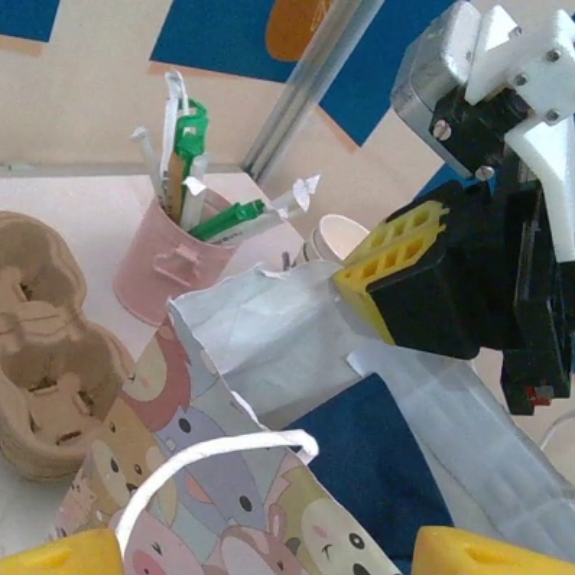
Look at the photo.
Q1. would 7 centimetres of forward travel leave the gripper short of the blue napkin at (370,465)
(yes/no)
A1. Yes

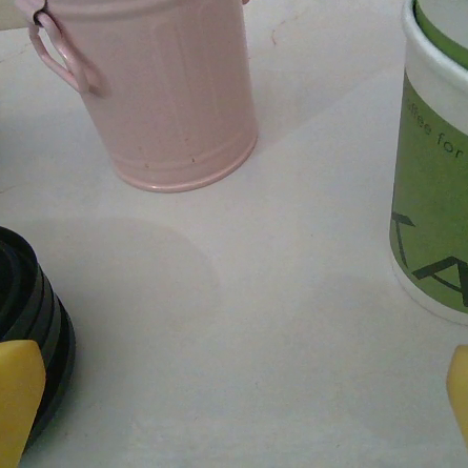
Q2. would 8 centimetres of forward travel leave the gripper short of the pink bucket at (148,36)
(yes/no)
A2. Yes

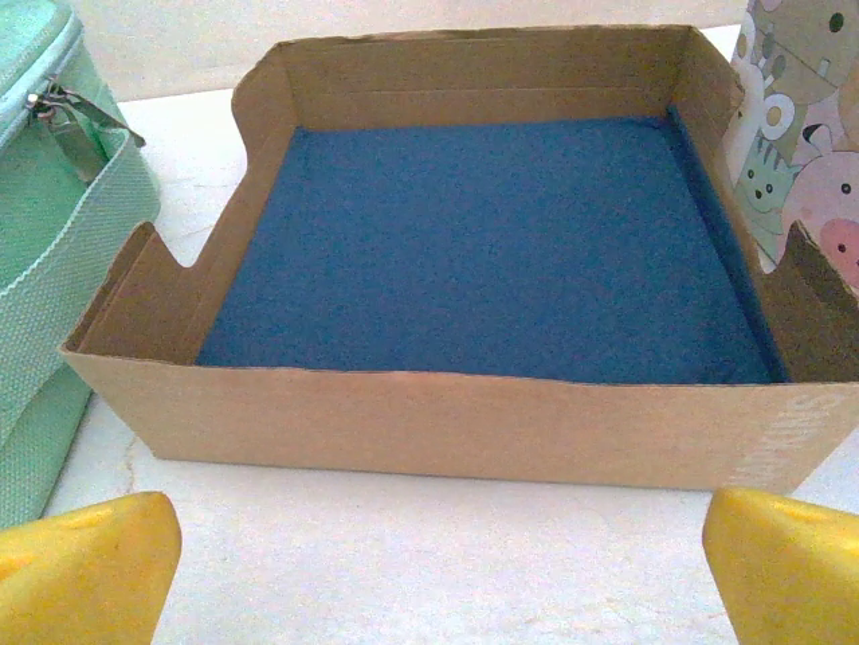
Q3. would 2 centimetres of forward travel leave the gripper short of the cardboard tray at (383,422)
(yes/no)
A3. Yes

